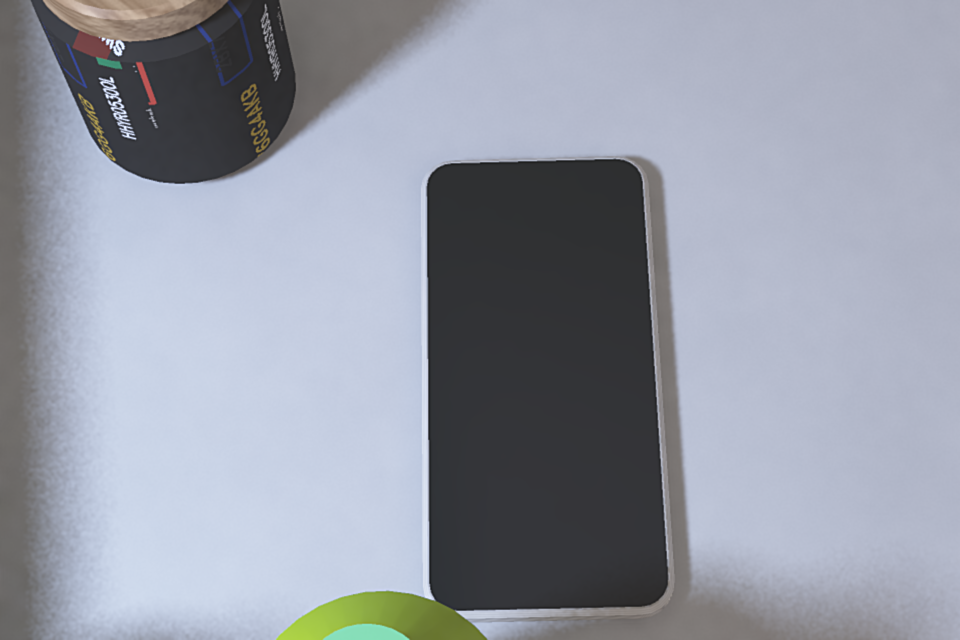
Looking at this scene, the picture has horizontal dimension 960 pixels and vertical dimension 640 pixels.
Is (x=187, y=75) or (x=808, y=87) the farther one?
(x=808, y=87)

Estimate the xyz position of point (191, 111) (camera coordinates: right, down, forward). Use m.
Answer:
(-0.091, -0.066, 0.546)

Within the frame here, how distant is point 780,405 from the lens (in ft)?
1.820

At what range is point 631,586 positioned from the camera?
52.3 centimetres

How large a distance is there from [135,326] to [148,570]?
84 millimetres

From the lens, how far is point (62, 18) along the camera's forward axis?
51.4cm

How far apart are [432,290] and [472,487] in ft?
0.227

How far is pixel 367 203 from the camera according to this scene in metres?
0.588

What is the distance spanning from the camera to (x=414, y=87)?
1.991 feet

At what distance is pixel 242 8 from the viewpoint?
52.3cm

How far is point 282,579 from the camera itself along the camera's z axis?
1.754 feet

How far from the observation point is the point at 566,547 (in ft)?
1.734

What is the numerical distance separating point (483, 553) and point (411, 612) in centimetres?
10.9

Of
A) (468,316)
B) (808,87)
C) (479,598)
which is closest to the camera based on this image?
(479,598)

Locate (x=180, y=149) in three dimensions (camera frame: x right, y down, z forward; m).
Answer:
(-0.098, -0.056, 0.565)

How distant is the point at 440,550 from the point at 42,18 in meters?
0.202

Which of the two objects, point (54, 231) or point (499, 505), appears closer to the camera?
point (499, 505)
